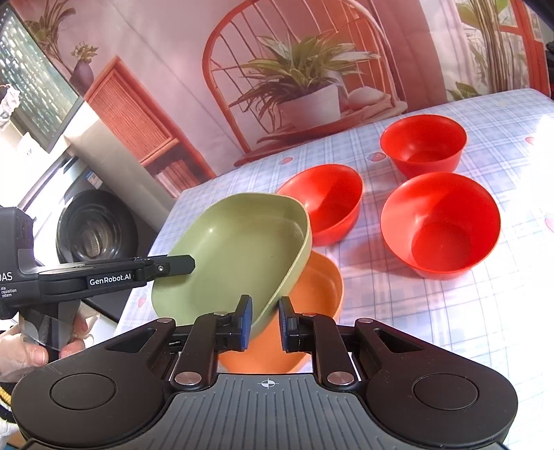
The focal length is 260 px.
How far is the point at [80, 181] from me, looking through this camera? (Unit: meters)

1.071 meters from the camera.

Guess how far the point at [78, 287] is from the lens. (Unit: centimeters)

It's about 14.2 centimeters away.

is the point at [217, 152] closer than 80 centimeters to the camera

Yes.

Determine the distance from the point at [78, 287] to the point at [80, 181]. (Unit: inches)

Just about 51.2 inches.

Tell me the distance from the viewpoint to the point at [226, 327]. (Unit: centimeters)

Estimated at 9.3 centimeters.

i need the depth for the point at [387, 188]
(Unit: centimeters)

I'd estimate 30.3 centimeters.

